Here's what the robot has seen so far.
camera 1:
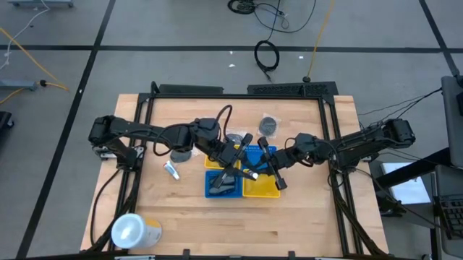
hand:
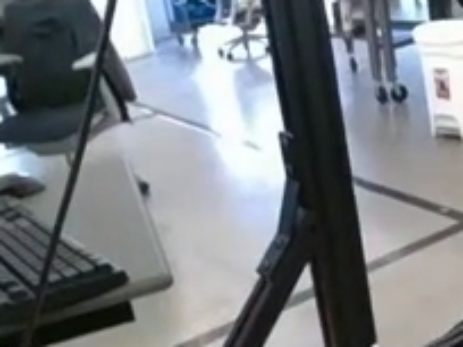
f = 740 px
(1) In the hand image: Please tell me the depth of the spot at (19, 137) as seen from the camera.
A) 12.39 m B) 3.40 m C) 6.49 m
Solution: B
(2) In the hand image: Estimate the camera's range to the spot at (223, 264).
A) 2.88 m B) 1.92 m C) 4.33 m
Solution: A
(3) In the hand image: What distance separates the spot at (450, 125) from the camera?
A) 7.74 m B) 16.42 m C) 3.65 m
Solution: C
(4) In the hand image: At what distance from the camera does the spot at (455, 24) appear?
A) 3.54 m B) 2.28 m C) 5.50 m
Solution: A
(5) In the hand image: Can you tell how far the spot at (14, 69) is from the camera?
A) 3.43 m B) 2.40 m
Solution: A
